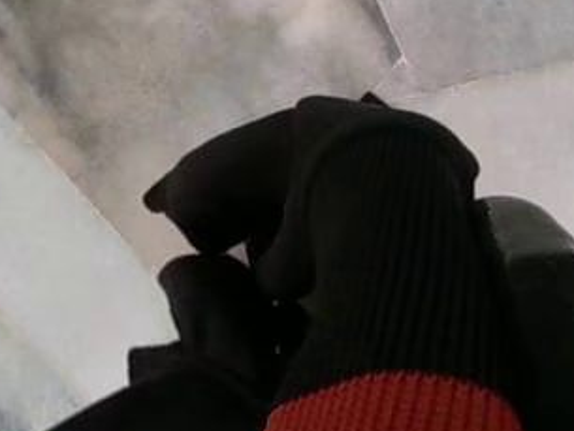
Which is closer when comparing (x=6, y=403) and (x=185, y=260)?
(x=185, y=260)

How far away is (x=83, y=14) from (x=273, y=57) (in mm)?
165

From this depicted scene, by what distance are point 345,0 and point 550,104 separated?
20.4 cm

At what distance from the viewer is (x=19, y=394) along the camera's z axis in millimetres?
623

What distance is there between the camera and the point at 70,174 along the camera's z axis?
0.64 meters

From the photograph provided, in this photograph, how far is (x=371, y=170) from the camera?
78 millimetres

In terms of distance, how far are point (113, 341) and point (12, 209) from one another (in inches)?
5.39

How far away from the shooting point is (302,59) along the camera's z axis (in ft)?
2.15

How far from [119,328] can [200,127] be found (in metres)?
0.18

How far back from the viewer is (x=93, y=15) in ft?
2.14

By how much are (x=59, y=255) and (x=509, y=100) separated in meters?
0.41

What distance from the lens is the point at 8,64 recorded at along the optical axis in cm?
64.6

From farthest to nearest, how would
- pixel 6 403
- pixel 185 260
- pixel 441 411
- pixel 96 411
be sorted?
pixel 6 403 → pixel 185 260 → pixel 96 411 → pixel 441 411

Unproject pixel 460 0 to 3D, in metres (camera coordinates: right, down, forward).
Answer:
(0.155, -0.191, 0.665)

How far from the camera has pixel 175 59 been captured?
651 millimetres

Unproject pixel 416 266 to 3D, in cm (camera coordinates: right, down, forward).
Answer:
(1.2, 0.5, 6.8)

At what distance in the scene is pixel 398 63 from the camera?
2.156 ft

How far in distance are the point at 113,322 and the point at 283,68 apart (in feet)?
0.84

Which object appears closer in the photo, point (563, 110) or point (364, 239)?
point (364, 239)

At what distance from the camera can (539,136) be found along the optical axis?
656mm

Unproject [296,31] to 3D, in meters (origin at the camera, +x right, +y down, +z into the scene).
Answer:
(0.010, -0.160, 0.657)

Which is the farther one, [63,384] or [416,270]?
[63,384]

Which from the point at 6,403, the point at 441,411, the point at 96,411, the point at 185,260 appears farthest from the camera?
the point at 6,403
